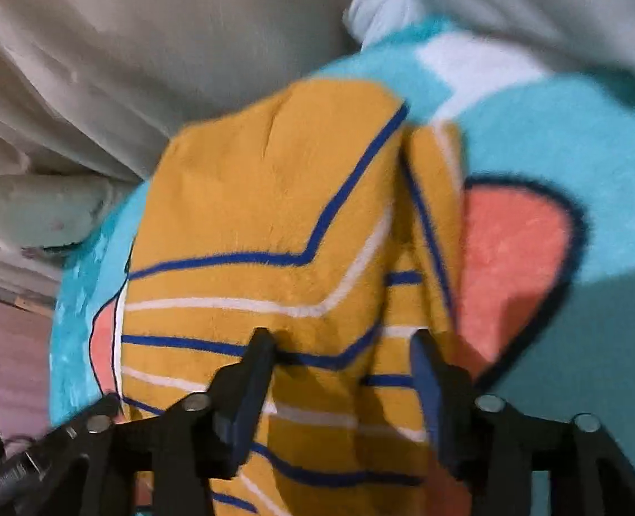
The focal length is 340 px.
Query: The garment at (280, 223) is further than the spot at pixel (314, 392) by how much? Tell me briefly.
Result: Looks like 1.2 inches.
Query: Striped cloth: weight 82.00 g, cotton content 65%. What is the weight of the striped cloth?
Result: 82.00 g
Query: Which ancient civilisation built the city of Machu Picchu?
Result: The Inca built Machu Picchu.
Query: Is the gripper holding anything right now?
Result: No, its jaws are open in front of the fabric and don't appear to be gripping anything.
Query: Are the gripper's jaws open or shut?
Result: The jaws are open, with a wide gap between them.
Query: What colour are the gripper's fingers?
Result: The gripper's fingers are black.
